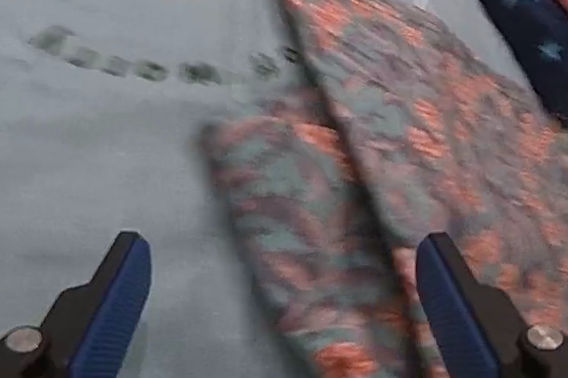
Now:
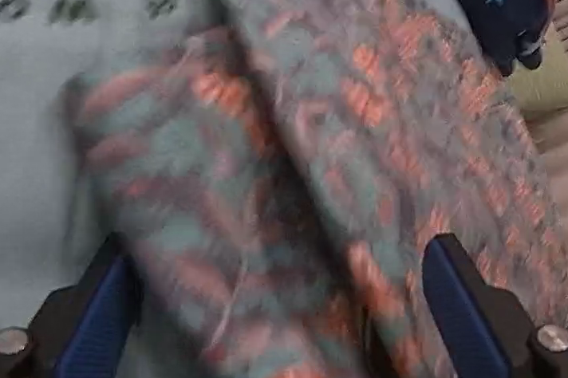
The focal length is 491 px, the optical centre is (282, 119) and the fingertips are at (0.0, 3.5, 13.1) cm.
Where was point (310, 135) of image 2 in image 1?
[378, 166]
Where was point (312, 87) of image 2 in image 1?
[381, 131]
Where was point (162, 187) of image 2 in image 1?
[269, 205]
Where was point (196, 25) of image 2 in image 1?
[293, 85]
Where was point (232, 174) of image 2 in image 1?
[322, 197]
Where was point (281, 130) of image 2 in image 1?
[356, 162]
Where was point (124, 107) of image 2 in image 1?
[245, 144]
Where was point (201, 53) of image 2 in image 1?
[298, 107]
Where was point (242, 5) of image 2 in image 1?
[325, 69]
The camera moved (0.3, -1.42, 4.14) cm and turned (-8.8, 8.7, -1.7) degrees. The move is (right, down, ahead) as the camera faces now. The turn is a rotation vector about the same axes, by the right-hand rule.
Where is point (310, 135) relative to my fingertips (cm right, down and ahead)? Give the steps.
Match in image 1: (378, 166)
Lens distortion: small
With the camera's turn undone = (378, 166) rotated by (8.8, -8.7, 1.7) degrees = (302, 92)
Parallax in y = 92 − 135 = -43 px
Pixels from centre = 92 − 119 = -27 px
Depth = (focal length × move down − pixels from centre × move ahead) ÷ parallax = (491 × (-1.42) − (-27) × 4.14) ÷ (-43) = (-697.22 − (-111.78)) ÷ (-43) = -585.44 ÷ (-43) = 13.6 cm
Right of the camera = (x − centre x) × depth ÷ focal length = (310 − 282) × 13.6 ÷ 491 = 0.8 cm
Down from the camera = (y − centre y) × depth ÷ focal length = (135 − 119) × 13.6 ÷ 491 = 0.4 cm
Offset = (right, down, depth) − fingertips = (0.8, 0.4, 13.6) − (0.0, 3.5, 13.1) = (0.8, -3.1, 0.5) cm
Would the fingertips close on that exact spot? no
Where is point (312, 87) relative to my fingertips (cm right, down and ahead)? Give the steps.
Match in image 1: (381, 131)
Lens distortion: small
With the camera's turn undone = (381, 131) rotated by (8.8, -8.7, 1.7) degrees = (306, 57)
Parallax in y = 57 − 87 = -30 px
Pixels from centre = 57 − 119 = -62 px
Depth = (focal length × move down − pixels from centre × move ahead) ÷ parallax = (491 × (-1.42) − (-62) × 4.14) ÷ (-30) = (-697.22 − (-256.68)) ÷ (-30) = -440.54 ÷ (-30) = 14.7 cm
Right of the camera = (x − centre x) × depth ÷ focal length = (312 − 282) × 14.7 ÷ 491 = 0.9 cm
Down from the camera = (y − centre y) × depth ÷ focal length = (87 − 119) × 14.7 ÷ 491 = -1.0 cm
Offset = (right, down, depth) − fingertips = (0.9, -1.0, 14.7) − (0.0, 3.5, 13.1) = (0.9, -4.5, 1.6) cm
Would the fingertips close on that exact spot? no
